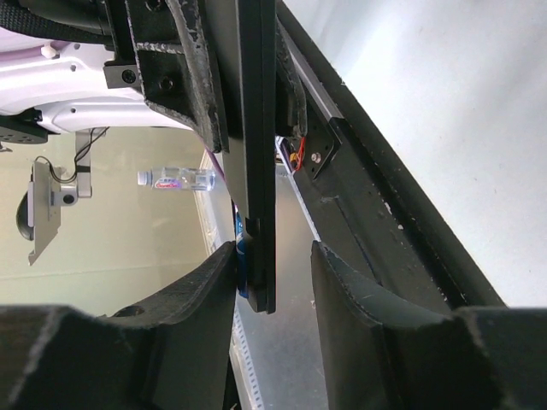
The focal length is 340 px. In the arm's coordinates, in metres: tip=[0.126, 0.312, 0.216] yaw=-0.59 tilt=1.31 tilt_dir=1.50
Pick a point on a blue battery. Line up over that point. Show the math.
Blue battery: at (241, 249)
Going straight down, the gripper lands at: (517, 242)
Error right in the image ≈ 0.017 m (measured parallel to the ground, though from here the point appears left of the landing spot)
Error up in the image ≈ -0.002 m
Image right, in the arm's axes = (cos(yaw), sin(yaw)) = (cos(-0.59), sin(-0.59)) = (0.831, -0.556)
Image up, in the arm's axes = (-sin(yaw), cos(yaw)) = (0.556, 0.831)
Move = error right × image right + error up × image up = 0.017 × (0.831, -0.556) + (-0.002) × (0.556, 0.831) = (0.013, -0.011) m
Target = tip + move = (0.126, 0.312) + (0.013, -0.011) = (0.139, 0.301) m
Distance to move = √(0.013² + (-0.011)²) = 0.017 m
Lined up already (within 0.02 m)? 0.017 < 0.02, so yes
